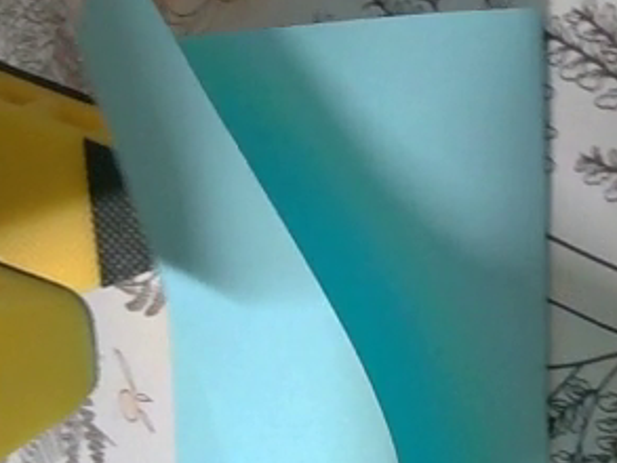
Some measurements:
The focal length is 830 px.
1. Tell me whether the surface at x=26, y=175 is closer to the camera than the surface at x=367, y=1. Return a boolean.
False
2. Which object, the surface at x=38, y=152 or the surface at x=523, y=24, has more distance to the camera?
surface at x=38, y=152
3. How far is it from the surface at x=523, y=24 over to the surface at x=38, y=152, in centimeters? A rough figure will do.
9
